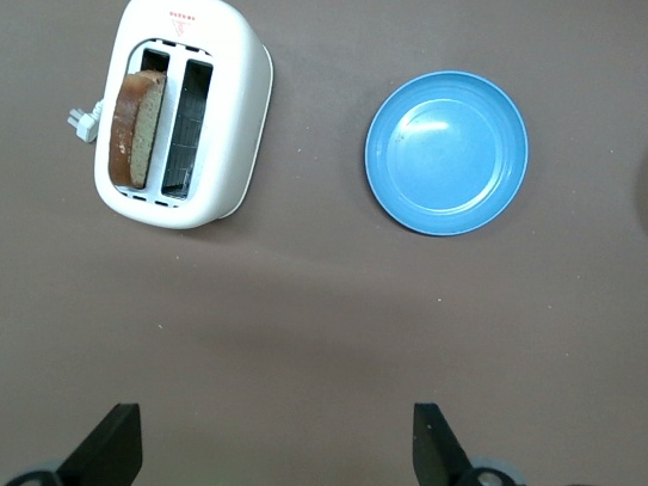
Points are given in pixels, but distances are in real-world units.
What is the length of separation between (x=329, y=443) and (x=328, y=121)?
17.48 inches

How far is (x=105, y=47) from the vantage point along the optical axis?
0.565 metres

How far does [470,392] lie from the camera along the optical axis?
64.4cm

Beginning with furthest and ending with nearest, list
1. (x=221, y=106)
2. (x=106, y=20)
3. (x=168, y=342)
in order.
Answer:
(x=168, y=342) > (x=106, y=20) > (x=221, y=106)

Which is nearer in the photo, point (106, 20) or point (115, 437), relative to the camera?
point (115, 437)

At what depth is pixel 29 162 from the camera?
1.932 ft

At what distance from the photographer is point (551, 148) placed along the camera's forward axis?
58.8cm

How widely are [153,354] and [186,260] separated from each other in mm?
143

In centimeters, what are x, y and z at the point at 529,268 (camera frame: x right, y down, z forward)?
(26.9, 3.3, 61.3)

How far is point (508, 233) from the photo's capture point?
0.605 m

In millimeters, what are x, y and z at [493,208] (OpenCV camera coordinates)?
(210, -43, 581)

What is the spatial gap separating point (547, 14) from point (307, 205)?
0.372m

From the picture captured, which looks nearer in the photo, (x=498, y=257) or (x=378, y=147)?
(x=378, y=147)

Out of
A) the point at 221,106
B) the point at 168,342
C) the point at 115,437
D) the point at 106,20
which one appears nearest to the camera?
the point at 115,437

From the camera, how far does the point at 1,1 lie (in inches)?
21.86

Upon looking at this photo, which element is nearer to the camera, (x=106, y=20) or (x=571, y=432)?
(x=106, y=20)

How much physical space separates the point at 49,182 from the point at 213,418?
39.2cm

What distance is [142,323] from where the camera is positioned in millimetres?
627

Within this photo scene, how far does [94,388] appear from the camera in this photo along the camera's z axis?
644 millimetres

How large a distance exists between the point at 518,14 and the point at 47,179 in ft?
2.070

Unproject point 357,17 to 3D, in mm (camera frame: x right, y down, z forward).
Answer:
(41, -275, 560)

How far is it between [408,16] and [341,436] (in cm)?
56.2

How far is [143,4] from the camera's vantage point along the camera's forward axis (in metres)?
0.406
